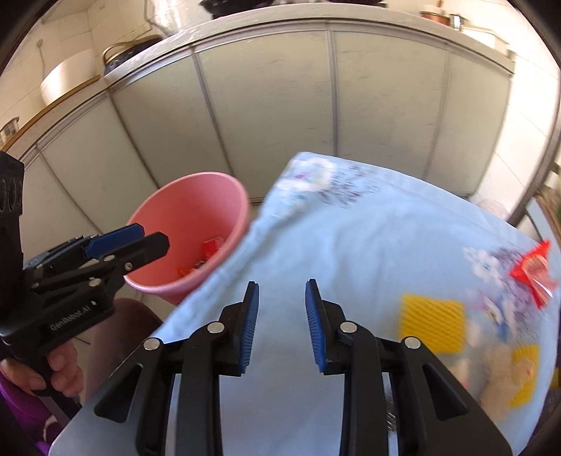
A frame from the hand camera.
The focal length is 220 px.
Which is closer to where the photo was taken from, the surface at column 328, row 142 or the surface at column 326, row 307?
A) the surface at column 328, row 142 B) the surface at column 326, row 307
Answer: B)
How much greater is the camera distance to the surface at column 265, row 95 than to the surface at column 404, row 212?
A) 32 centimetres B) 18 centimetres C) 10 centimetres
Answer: A)
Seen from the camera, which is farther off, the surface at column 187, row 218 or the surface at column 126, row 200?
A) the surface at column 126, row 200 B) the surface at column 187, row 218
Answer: A)
